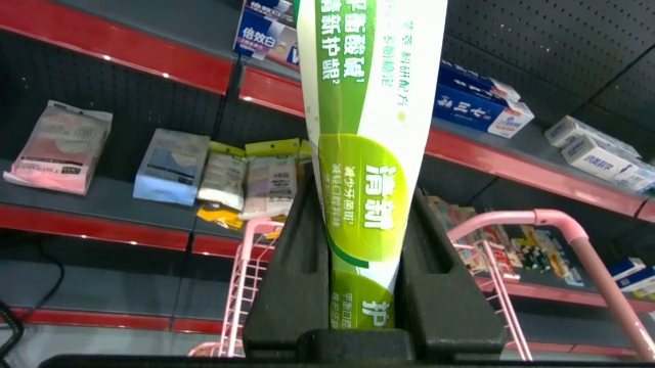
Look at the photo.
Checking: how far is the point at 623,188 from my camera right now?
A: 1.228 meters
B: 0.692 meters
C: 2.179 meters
B
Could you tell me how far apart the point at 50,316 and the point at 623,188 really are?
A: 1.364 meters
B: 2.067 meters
A
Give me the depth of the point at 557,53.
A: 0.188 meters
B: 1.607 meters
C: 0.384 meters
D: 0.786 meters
D
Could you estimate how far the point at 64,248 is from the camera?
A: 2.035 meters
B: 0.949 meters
B
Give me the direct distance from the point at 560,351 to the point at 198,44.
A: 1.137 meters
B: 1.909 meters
B
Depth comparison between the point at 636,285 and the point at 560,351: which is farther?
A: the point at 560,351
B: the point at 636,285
A
